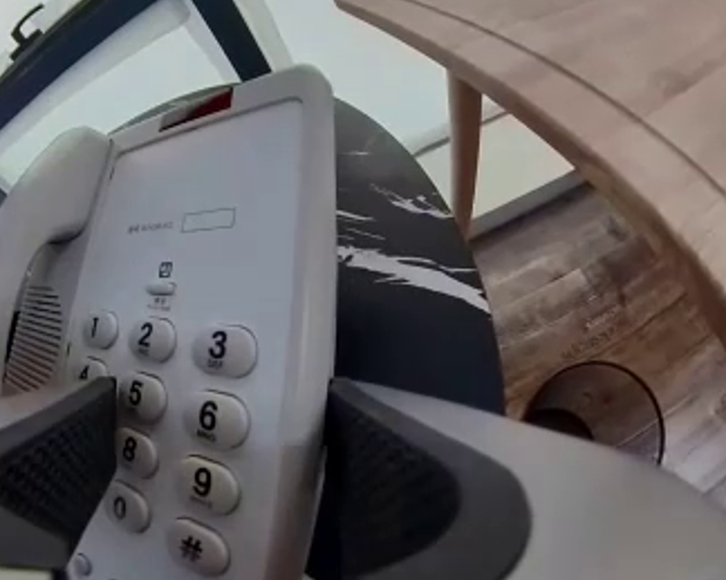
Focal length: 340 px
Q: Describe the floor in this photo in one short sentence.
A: The floor has a brown wood-plank look.
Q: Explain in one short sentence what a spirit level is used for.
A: A spirit level is used to check whether a surface is perfectly horizontal or vertical.
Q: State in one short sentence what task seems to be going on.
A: The gripper seems to be reaching for or grasping a white corded telephone.
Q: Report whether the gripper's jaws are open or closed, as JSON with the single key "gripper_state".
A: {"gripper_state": "open"}
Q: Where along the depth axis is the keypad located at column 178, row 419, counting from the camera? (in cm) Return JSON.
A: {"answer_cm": 8.6}
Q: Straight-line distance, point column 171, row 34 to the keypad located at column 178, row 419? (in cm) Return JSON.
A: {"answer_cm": 84.3}
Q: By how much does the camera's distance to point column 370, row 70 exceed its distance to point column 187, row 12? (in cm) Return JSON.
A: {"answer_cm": 31.6}
